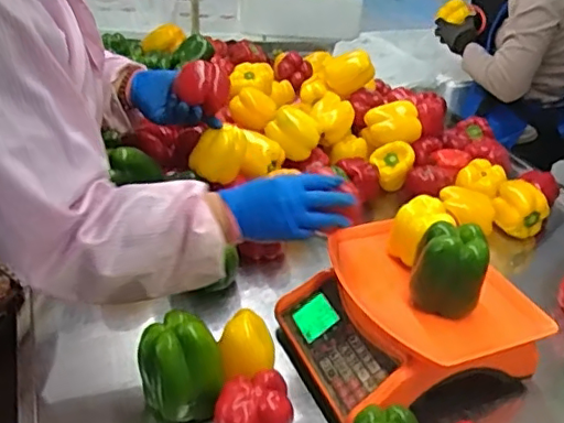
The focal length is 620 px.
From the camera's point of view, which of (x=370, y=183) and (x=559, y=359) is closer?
(x=559, y=359)

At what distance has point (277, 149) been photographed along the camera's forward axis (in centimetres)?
116.1

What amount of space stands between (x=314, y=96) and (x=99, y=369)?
72.2 cm

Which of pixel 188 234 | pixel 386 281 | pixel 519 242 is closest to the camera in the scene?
pixel 188 234

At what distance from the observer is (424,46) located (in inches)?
79.07

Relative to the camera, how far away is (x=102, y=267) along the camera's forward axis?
705 millimetres

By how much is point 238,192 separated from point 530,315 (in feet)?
1.33

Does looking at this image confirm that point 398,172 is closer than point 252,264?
No

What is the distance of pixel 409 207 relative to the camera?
0.88 meters

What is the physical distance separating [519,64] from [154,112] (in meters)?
0.95

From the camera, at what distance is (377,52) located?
83.10 inches

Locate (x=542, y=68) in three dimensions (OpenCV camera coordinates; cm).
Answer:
(65.3, -35.7, 152.3)

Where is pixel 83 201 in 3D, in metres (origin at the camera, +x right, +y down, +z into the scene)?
(-0.217, -0.012, 0.691)

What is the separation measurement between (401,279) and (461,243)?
0.13 metres

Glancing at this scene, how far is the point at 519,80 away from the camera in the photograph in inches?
60.97

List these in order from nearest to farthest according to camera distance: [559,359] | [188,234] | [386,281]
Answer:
[188,234], [386,281], [559,359]

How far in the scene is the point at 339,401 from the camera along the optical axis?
78.2 cm

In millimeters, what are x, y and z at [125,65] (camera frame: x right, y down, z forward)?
(-266, -248, 1064)

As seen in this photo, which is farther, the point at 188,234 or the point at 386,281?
the point at 386,281

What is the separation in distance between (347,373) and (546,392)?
32.2cm

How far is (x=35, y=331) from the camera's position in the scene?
0.98 meters

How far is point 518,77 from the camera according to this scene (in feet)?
5.07

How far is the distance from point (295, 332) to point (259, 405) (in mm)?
191
